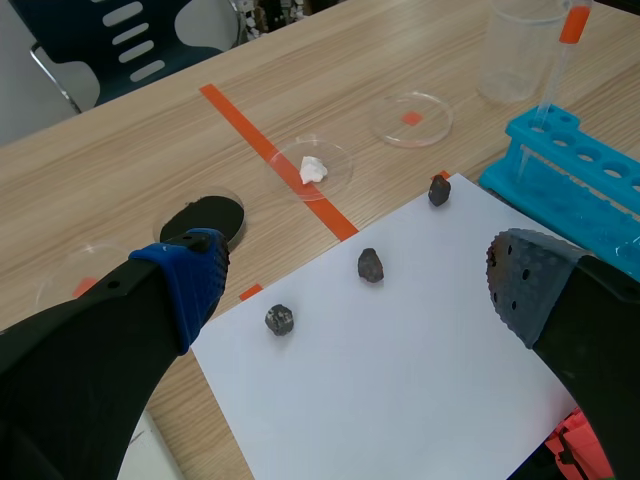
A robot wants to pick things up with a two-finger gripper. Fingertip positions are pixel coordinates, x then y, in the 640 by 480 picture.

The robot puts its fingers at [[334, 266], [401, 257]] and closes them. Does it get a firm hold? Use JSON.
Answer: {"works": true}

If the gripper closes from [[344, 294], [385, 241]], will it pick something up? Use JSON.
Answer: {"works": true}

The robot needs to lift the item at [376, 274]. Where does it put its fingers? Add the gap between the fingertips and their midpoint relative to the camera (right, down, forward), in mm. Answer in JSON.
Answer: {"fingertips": [[345, 273], [393, 265]], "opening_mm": 40, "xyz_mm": [38, 18, 329]}

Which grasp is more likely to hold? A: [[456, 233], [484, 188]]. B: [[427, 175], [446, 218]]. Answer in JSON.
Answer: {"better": "B", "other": "misses"}

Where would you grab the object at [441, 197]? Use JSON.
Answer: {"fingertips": [[416, 192], [460, 199]]}

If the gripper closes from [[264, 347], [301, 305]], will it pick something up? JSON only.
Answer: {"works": true}

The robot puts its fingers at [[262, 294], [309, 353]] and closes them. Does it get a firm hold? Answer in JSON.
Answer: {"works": true}

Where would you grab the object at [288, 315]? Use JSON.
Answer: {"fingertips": [[264, 310], [299, 339]]}

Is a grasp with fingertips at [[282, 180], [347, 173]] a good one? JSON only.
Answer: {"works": true}

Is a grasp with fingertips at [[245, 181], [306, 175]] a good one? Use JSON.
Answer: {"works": false, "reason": "finger_hits_object"}

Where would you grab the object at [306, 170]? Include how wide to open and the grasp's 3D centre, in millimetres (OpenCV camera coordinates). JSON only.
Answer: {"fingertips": [[292, 174], [337, 171]], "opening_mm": 46, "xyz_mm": [-9, -76, 403]}

